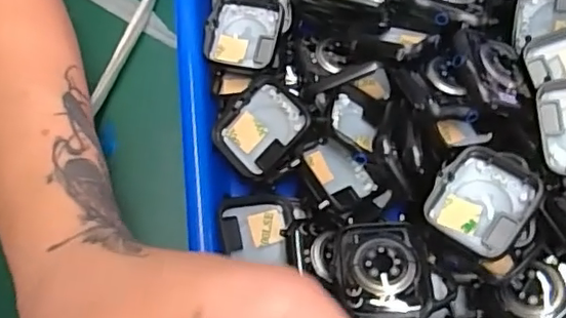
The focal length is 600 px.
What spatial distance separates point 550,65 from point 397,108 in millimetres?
73

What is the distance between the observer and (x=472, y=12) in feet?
0.934

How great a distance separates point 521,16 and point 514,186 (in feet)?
0.302

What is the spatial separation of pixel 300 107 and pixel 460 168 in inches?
2.99

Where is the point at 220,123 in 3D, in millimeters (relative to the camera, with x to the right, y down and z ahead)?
(-30, -18, 290)

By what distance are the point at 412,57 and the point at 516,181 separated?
69mm

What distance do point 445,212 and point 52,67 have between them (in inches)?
6.91

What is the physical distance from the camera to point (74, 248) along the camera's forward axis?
184 millimetres

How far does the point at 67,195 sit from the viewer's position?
198 millimetres

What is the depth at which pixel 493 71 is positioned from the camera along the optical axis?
26.7cm

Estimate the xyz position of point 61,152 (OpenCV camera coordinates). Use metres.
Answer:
(-0.080, -0.003, 0.211)

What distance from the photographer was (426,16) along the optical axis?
0.290 metres

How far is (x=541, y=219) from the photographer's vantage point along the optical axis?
25.7cm

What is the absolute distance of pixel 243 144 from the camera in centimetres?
28.9

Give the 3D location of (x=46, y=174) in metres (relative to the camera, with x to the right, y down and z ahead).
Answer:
(-0.082, 0.005, 0.205)

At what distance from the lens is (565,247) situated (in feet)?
0.833

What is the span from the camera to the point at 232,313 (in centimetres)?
16.2

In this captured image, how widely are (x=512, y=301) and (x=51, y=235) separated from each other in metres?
0.188
